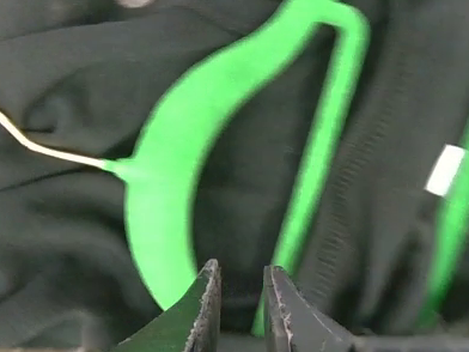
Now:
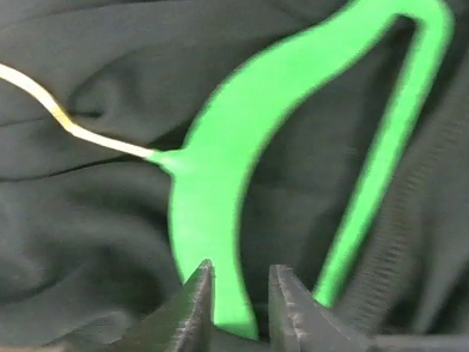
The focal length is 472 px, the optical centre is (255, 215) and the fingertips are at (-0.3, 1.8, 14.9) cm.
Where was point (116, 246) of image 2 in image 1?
[77, 251]
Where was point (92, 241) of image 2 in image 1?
[54, 248]
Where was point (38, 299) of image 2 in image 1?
[5, 306]
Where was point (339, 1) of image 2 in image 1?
[265, 14]
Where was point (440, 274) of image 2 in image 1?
[381, 258]
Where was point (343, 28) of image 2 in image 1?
[271, 37]
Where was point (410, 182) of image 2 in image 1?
[346, 174]
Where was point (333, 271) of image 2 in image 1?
[282, 262]
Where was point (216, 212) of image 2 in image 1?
[170, 214]
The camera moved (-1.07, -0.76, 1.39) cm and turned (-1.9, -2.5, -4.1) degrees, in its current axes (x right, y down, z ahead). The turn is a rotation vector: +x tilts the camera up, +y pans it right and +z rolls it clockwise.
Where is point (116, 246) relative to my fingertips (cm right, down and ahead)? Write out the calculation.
Same point in image 1: (77, 251)
Lens distortion: small
With the camera's turn undone = (77, 251) rotated by (1.9, 2.5, 4.1) degrees = (99, 223)
Shift in y = 223 - 246 = -23 px
Pixels from centre = 223 - 215 = 8 px
Depth = (focal length × move down - pixels from centre × move ahead) / shift = (472 × (-0.76) - 8 × 1.39) / (-23) = (-358.72 - 11.12) / (-23) = -369.84 / (-23) = 16.1 cm
Right of the camera = (x - centre x) × depth / focal length = (116 - 255) × 16.1 / 472 = -4.7 cm
Down from the camera = (y - centre y) × depth / focal length = (246 - 215) × 16.1 / 472 = 1.1 cm
From the fingertips = (right, down, depth) - fingertips = (-4.7, 1.1, 16.1) - (-0.3, 1.8, 14.9) = (-4.4, -0.7, 1.2) cm
Between the fingers? maybe
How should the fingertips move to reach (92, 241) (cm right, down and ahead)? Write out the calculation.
Same point in image 1: (54, 248)
Lens distortion: small
With the camera's turn undone = (54, 248) rotated by (1.9, 2.5, 4.1) degrees = (77, 218)
Shift in y = 218 - 241 = -23 px
Pixels from centre = 218 - 215 = 3 px
Depth = (focal length × move down - pixels from centre × move ahead) / shift = (472 × (-0.76) - 3 × 1.39) / (-23) = (-358.72 - 4.17) / (-23) = -362.89 / (-23) = 15.8 cm
Right of the camera = (x - centre x) × depth / focal length = (92 - 255) × 15.8 / 472 = -5.5 cm
Down from the camera = (y - centre y) × depth / focal length = (241 - 215) × 15.8 / 472 = 0.9 cm
From the fingertips = (right, down, depth) - fingertips = (-5.5, 0.9, 15.8) - (-0.3, 1.8, 14.9) = (-5.2, -0.9, 0.9) cm
Between the fingers? no
